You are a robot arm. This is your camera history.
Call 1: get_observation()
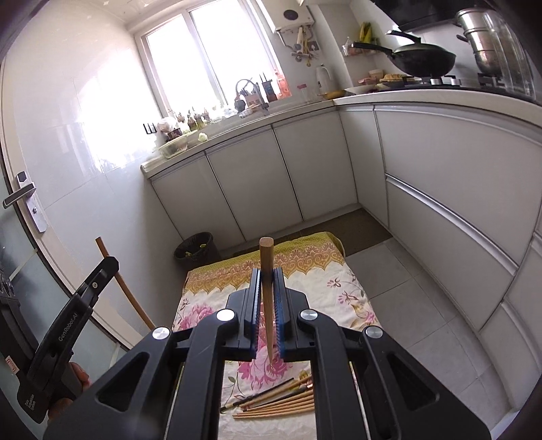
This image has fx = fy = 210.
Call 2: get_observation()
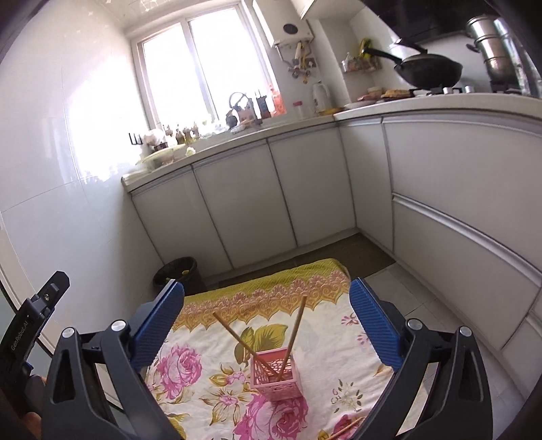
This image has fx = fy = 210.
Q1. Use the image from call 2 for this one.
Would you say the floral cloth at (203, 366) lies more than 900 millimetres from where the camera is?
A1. No

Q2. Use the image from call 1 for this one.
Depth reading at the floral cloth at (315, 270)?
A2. 652 millimetres

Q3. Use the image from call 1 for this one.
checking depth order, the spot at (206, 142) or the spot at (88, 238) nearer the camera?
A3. The spot at (88, 238)

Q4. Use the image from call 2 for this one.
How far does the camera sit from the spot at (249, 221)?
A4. 1132 millimetres

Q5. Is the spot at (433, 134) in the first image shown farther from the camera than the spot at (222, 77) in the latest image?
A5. No

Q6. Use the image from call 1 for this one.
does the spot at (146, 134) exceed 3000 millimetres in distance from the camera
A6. No

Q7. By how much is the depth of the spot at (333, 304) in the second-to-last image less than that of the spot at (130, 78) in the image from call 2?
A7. 604 millimetres

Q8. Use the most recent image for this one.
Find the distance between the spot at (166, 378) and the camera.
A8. 383 millimetres

